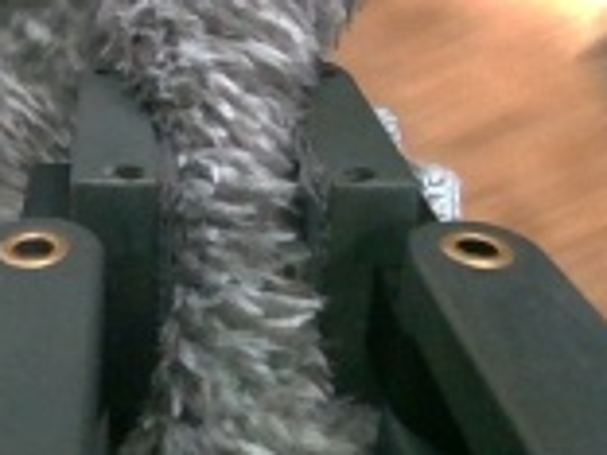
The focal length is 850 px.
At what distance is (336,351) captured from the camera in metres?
0.09

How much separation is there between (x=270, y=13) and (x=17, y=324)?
0.169ft

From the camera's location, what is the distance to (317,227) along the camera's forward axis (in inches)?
3.51

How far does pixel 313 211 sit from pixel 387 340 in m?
0.01

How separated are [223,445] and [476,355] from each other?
0.090 ft

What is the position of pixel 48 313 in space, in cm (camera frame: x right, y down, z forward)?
(-2.1, 0.7, 6.7)

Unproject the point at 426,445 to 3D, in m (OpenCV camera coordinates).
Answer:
(0.010, 0.019, 0.078)

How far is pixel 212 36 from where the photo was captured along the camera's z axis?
0.10m

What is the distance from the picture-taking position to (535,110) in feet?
0.99

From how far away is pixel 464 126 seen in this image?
11.37 inches

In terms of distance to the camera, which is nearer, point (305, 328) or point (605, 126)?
point (305, 328)

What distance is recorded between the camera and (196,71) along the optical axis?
95 mm

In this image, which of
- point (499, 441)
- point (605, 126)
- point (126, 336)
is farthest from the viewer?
point (605, 126)

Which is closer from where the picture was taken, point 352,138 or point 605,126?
point 352,138

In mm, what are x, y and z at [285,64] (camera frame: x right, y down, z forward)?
(-2, -19, 99)

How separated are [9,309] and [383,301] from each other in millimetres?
37

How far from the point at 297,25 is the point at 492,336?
4.7 centimetres

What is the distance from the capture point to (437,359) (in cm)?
7.3

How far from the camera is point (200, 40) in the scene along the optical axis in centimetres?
9.7

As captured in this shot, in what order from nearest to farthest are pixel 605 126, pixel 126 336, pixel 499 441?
pixel 499 441, pixel 126 336, pixel 605 126

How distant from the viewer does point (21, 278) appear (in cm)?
7.0

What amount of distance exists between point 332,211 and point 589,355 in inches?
1.09

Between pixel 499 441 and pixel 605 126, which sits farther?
pixel 605 126
